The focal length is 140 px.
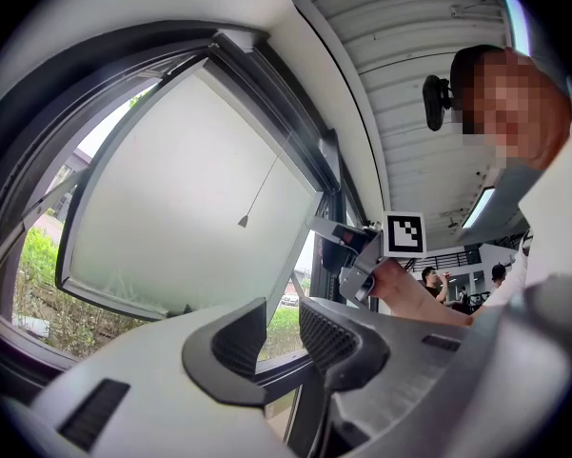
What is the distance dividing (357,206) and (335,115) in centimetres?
138.2

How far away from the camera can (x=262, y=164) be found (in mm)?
538

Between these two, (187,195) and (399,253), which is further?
(187,195)

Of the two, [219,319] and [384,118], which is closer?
[219,319]

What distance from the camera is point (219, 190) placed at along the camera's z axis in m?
0.437

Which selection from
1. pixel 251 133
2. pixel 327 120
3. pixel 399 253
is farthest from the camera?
pixel 327 120

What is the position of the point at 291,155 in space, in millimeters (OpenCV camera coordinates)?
(26, -326, 597)

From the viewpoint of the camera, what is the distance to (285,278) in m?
0.679

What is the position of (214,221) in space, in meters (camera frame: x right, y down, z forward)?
(-0.233, -0.025, 0.439)

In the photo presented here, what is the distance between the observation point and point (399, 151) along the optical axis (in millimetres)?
1403

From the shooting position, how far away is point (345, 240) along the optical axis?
214 mm

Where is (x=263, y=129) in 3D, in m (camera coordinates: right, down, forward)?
(-0.089, -0.397, 0.498)

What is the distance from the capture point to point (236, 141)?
1.462 ft

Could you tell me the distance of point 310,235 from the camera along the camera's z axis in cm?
74.7

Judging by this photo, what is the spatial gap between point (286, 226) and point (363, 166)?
4.352 feet

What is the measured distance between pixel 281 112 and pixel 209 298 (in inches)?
28.17

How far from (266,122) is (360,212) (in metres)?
2.138

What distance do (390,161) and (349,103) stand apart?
44.06 inches

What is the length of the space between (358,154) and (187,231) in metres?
1.600

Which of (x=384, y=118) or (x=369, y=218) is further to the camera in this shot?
(x=369, y=218)

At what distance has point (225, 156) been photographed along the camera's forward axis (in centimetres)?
42.8

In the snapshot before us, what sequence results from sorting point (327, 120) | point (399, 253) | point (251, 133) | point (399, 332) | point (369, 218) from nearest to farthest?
point (399, 332) → point (399, 253) → point (251, 133) → point (327, 120) → point (369, 218)

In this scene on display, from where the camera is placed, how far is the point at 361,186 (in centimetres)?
170.1
